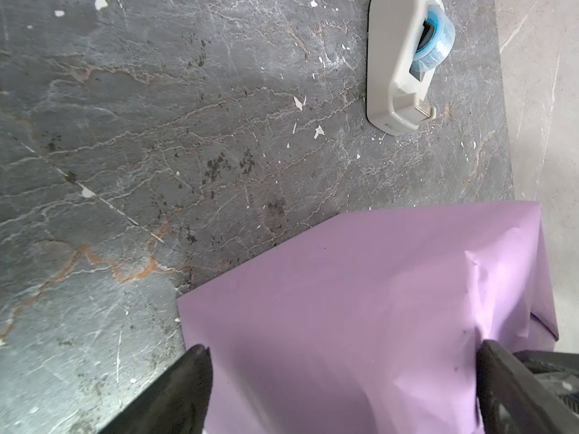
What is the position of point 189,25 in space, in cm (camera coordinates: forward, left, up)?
(16.6, 5.1, 9.5)

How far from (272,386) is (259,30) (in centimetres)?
18.3

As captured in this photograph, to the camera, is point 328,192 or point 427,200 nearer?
point 328,192

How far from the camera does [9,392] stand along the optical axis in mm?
135

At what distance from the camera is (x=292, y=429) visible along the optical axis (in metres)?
0.09

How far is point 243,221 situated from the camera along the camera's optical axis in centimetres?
18.7

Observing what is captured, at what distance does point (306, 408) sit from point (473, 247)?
7.2cm

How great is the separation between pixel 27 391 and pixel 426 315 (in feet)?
0.48

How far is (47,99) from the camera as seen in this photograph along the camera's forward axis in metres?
0.14

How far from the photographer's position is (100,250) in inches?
5.84

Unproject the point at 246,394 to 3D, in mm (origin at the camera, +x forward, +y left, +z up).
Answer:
(112, 13, -55)

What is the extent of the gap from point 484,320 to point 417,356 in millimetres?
29

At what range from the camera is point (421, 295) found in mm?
89

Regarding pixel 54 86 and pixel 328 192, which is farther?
pixel 328 192

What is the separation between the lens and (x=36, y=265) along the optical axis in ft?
0.45

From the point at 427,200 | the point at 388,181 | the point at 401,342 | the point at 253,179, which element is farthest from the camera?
the point at 427,200

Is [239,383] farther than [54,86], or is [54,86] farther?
[54,86]

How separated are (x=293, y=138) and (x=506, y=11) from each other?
613 mm

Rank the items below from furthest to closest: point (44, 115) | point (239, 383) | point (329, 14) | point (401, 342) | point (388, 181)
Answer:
1. point (388, 181)
2. point (329, 14)
3. point (44, 115)
4. point (239, 383)
5. point (401, 342)

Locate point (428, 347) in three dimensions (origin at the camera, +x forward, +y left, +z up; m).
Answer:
(0.076, -0.036, -0.031)

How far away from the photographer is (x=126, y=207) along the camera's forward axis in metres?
0.15

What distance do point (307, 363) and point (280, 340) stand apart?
1.4 centimetres

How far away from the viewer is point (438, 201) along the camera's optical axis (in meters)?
0.34
